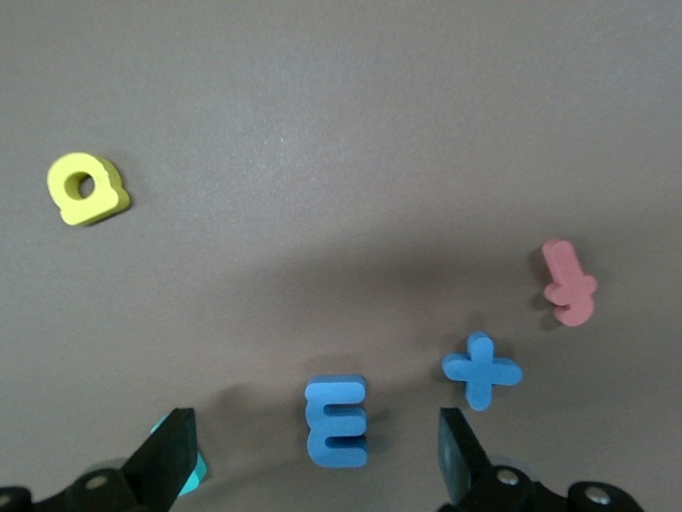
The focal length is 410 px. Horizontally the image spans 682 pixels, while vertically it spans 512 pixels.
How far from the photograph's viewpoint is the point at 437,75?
155 millimetres

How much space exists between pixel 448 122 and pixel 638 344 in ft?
0.386

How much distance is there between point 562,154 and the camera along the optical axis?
0.516ft

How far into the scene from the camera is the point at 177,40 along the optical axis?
156 millimetres

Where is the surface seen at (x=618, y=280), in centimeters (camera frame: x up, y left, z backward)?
(-0.8, -10.9, -16.2)

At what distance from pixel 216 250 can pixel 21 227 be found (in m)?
0.081

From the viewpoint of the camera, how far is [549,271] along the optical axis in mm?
162

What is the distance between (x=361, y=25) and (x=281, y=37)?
1.20 inches

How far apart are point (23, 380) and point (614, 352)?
0.808ft

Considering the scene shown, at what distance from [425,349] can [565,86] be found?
0.374ft

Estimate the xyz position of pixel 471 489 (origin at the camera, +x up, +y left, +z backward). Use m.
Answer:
(-0.056, -0.031, -0.101)

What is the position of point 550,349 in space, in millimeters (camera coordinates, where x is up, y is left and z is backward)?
(-36, -84, -166)

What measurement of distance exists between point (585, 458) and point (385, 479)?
3.33 inches

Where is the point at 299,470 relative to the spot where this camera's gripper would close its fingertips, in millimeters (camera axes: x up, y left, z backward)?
(-28, 9, -12)

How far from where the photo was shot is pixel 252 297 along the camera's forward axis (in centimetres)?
16.7

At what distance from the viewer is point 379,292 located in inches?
6.52

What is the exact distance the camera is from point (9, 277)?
169 mm

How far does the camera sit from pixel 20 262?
16.8cm

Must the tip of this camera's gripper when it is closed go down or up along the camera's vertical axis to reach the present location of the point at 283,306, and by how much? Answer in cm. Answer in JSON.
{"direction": "up", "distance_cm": 4.4}

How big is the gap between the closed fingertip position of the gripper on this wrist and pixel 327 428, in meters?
0.008

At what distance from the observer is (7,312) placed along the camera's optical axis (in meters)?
0.171

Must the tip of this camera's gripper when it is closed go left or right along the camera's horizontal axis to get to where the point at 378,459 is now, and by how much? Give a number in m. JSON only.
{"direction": "right", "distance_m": 0.025}
